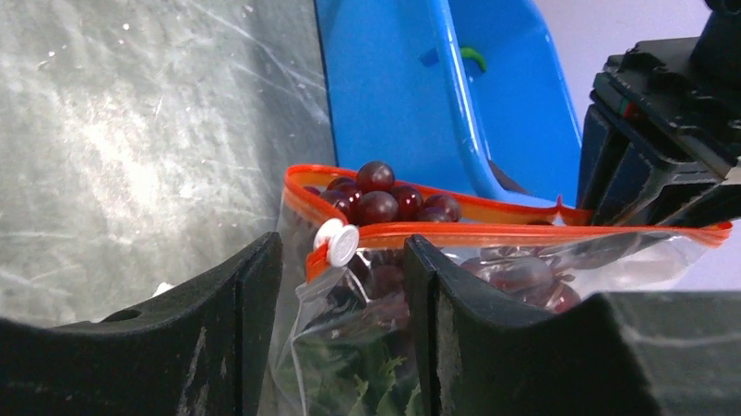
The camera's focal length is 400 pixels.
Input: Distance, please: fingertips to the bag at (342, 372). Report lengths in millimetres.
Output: Distance from the claw tips to the bag at (342, 372) is estimated at 48 mm.
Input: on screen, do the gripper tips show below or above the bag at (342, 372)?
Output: The gripper tips appear above the bag at (342, 372) in the image.
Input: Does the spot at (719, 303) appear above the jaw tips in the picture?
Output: No.
